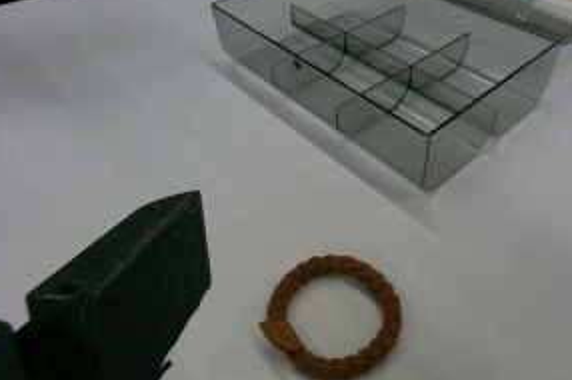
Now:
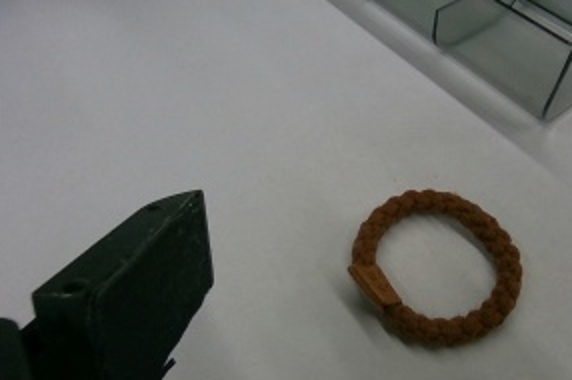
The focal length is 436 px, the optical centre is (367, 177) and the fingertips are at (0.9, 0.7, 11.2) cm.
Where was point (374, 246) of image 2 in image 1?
[284, 304]
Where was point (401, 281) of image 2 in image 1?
[306, 330]
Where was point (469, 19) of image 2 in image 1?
[360, 115]
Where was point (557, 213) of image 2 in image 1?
[434, 264]
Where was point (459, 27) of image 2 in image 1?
[355, 120]
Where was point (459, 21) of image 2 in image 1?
[354, 116]
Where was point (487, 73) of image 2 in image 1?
[380, 155]
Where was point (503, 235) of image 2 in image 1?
[387, 286]
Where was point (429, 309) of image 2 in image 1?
[327, 351]
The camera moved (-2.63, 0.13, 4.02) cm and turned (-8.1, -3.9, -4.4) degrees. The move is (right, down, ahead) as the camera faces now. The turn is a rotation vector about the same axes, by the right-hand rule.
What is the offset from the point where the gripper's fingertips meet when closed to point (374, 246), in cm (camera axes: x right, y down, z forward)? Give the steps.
Same point in image 1: (284, 304)
Lens distortion: small
With the camera's turn undone = (284, 304) rotated by (8.1, 3.9, 4.4) degrees = (310, 233)
Shift in x = 310 - 374 = -64 px
Pixels from centre = 310 - 367 = -57 px
Depth = (focal length * move right - pixels from centre * move ahead) / shift = (436 * (-2.63) - (-57) * 4.02) / (-64) = (-1146.68 - (-229.14)) / (-64) = -917.54 / (-64) = 14.3 cm
Right of the camera = (x - centre x) * depth / focal length = (374 - 367) * 14.3 / 436 = 0.2 cm
Down from the camera = (y - centre y) * depth / focal length = (246 - 177) * 14.3 / 436 = 2.3 cm
From the fingertips = (right, down, depth) - fingertips = (0.2, 2.3, 14.3) - (0.9, 0.7, 11.2) = (-0.7, 1.6, 3.1) cm
Would the fingertips close on that exact spot? no
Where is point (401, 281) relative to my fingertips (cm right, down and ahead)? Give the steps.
Same point in image 1: (306, 330)
Lens distortion: small
With the camera's turn undone = (306, 330) rotated by (8.1, 3.9, 4.4) degrees = (329, 259)
Shift in x = 329 - 401 = -72 px
Pixels from centre = 329 - 367 = -38 px
Depth = (focal length * move right - pixels from centre * move ahead) / shift = (436 * (-2.63) - (-38) * 4.02) / (-72) = (-1146.68 - (-152.76)) / (-72) = -993.92 / (-72) = 13.8 cm
Right of the camera = (x - centre x) * depth / focal length = (401 - 367) * 13.8 / 436 = 1.1 cm
Down from the camera = (y - centre y) * depth / focal length = (281 - 177) * 13.8 / 436 = 3.3 cm
From the fingertips = (right, down, depth) - fingertips = (1.1, 3.3, 13.8) - (0.9, 0.7, 11.2) = (0.2, 2.6, 2.6) cm
Would the fingertips close on that exact spot? no
